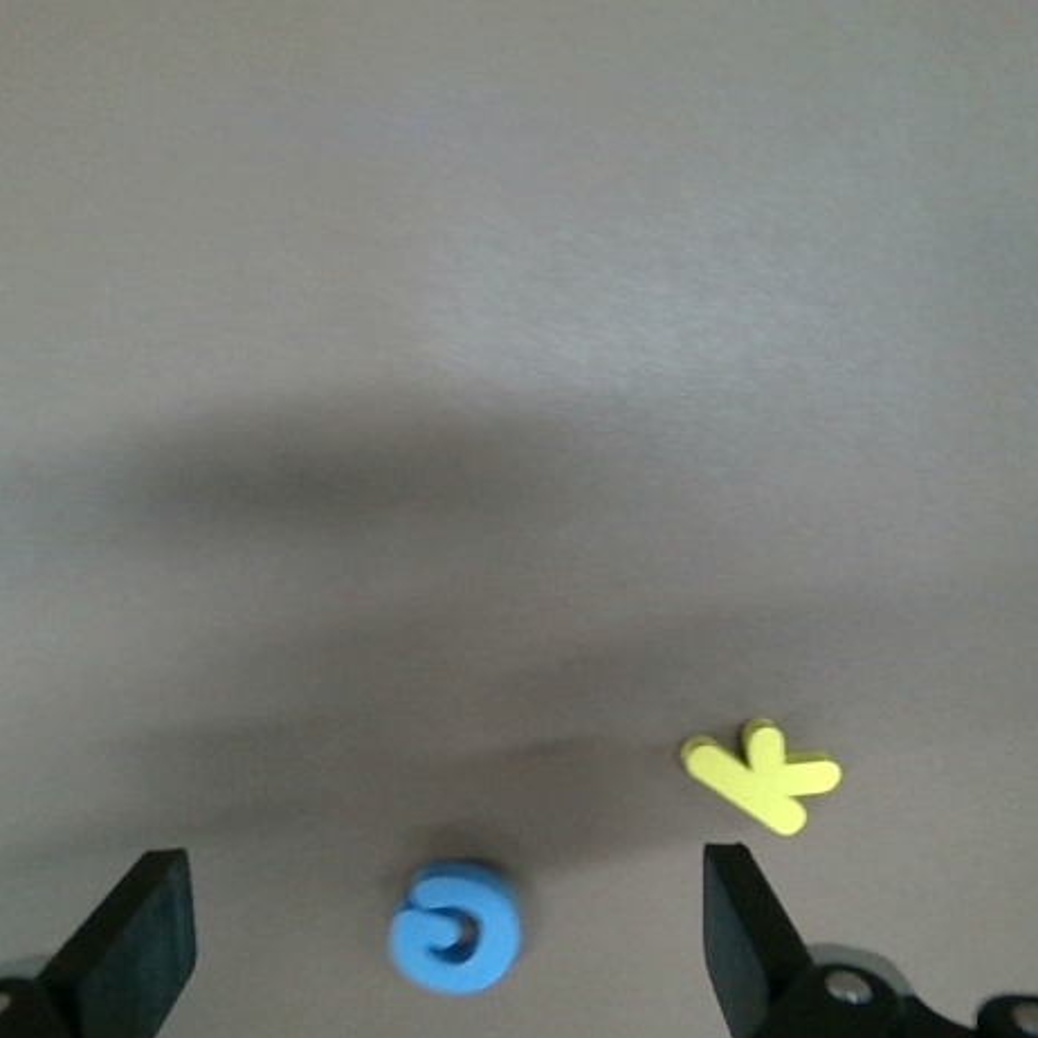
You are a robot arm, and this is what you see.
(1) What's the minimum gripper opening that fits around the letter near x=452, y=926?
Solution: 1.3 in.
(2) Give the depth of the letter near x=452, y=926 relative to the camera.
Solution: 8.5 in.
